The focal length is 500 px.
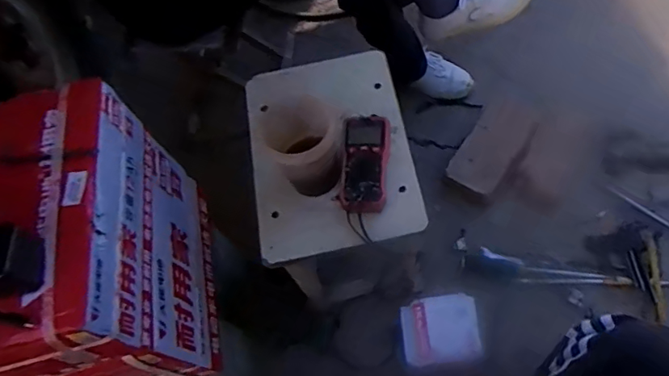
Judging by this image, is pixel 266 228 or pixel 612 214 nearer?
pixel 266 228

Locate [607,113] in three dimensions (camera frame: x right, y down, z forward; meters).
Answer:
(0.594, -0.162, 1.044)

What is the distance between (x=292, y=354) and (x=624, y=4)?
117.8 cm

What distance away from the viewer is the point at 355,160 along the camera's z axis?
694 millimetres

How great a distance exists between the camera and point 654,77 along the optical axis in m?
1.125

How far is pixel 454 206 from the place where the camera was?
1.042 metres

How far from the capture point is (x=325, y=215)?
0.721 metres

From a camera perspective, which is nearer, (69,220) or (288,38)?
(69,220)

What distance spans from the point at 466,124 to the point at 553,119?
0.661 feet

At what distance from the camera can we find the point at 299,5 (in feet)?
4.517

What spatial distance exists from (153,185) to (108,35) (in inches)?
37.46

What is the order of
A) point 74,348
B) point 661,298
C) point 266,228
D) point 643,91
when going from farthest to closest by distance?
point 643,91 → point 661,298 → point 266,228 → point 74,348

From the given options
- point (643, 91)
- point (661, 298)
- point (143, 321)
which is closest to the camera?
point (143, 321)

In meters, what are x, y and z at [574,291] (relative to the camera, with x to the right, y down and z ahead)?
(0.462, 0.200, 0.922)

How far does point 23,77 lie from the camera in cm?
114.9

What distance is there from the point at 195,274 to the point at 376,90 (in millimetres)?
391

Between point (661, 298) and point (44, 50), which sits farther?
point (44, 50)

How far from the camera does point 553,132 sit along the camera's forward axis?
1018 millimetres

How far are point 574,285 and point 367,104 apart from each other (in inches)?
20.95

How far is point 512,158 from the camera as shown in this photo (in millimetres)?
1033

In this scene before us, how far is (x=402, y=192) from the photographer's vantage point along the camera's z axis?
0.710 meters

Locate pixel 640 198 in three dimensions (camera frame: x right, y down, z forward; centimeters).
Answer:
(61.1, 2.2, 95.0)

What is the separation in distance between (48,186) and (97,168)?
0.051 metres
